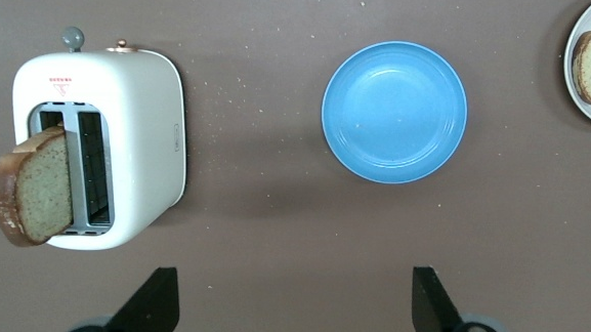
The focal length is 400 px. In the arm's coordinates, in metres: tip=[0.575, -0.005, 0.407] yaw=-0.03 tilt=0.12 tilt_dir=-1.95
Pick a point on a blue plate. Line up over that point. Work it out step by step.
Blue plate: at (394, 100)
Where the gripper would land: (326, 112)
Offset right in the image ~ 0.096 m
Offset up in the image ~ 0.012 m
Image right, in the arm's axes = (cos(yaw), sin(yaw)) = (cos(-0.03), sin(-0.03)) = (1.000, -0.030)
Image up, in the arm's axes = (-sin(yaw), cos(yaw)) = (0.030, 1.000)
Move = offset right * image right + offset up * image up = 0.096 * (1.000, -0.030) + 0.012 * (0.030, 1.000) = (0.096, 0.009) m
Goal = tip + move = (0.575, -0.005) + (0.096, 0.009) = (0.671, 0.004) m
Distance to move = sqrt(0.096**2 + 0.009**2) = 0.096 m
Already lined up (within 0.02 m)? 0.096 >= 0.02, so no
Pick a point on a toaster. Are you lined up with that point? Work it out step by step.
Toaster: at (117, 100)
Where the gripper would land: (326, 112)
Offset right in the image ~ -0.216 m
Offset up in the image ~ 0.040 m
Image right, in the arm's axes = (cos(yaw), sin(yaw)) = (cos(-0.03), sin(-0.03)) = (1.000, -0.030)
Image up, in the arm's axes = (-sin(yaw), cos(yaw)) = (0.030, 1.000)
Move = offset right * image right + offset up * image up = -0.216 * (1.000, -0.030) + 0.040 * (0.030, 1.000) = (-0.215, 0.046) m
Goal = tip + move = (0.575, -0.005) + (-0.215, 0.046) = (0.360, 0.041) m
Distance to move = sqrt((-0.215)**2 + 0.046**2) = 0.220 m
Lined up (within 0.02 m)? 0.220 >= 0.02, so no
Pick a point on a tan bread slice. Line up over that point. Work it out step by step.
Tan bread slice: at (33, 200)
Where the gripper would land: (326, 112)
Offset right in the image ~ -0.279 m
Offset up in the image ~ -0.048 m
Image right, in the arm's axes = (cos(yaw), sin(yaw)) = (cos(-0.03), sin(-0.03)) = (1.000, -0.030)
Image up, in the arm's axes = (-sin(yaw), cos(yaw)) = (0.030, 1.000)
Move = offset right * image right + offset up * image up = -0.279 * (1.000, -0.030) + (-0.048) * (0.030, 1.000) = (-0.280, -0.040) m
Goal = tip + move = (0.575, -0.005) + (-0.280, -0.040) = (0.295, -0.045) m
Distance to move = sqrt((-0.280)**2 + (-0.040)**2) = 0.283 m
Already lined up (within 0.02 m)? 0.283 >= 0.02, so no
